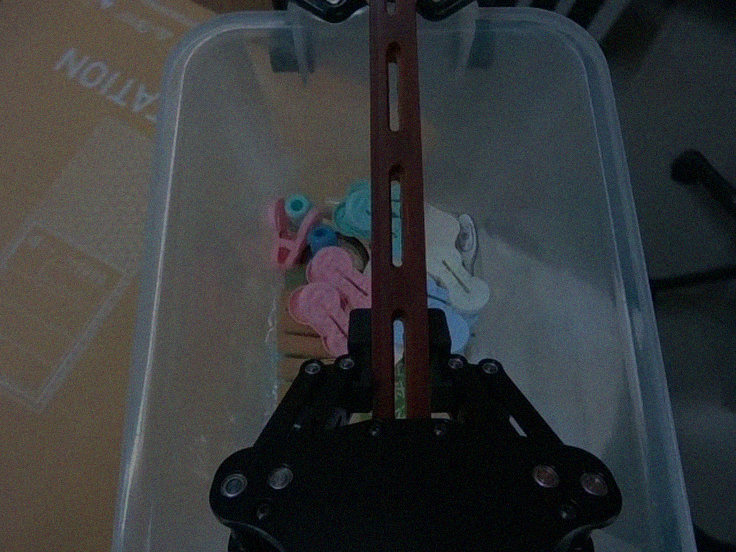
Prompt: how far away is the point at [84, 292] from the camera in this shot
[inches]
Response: From the lens, the point at [84, 292] is about 20.0 in away.

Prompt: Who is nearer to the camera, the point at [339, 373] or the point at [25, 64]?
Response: Of the point at [339, 373] and the point at [25, 64], the one in front from the camera's view is the point at [339, 373].

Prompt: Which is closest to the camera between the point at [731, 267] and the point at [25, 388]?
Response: Of the point at [731, 267] and the point at [25, 388], the shallower in depth is the point at [25, 388].

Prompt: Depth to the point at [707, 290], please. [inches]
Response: The estimated depth of the point at [707, 290] from the camera is 40.6 in.

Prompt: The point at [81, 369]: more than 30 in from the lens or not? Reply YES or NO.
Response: NO.

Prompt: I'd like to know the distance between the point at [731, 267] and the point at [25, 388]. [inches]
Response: The 3D distance between the point at [731, 267] and the point at [25, 388] comes to 50.1 in.

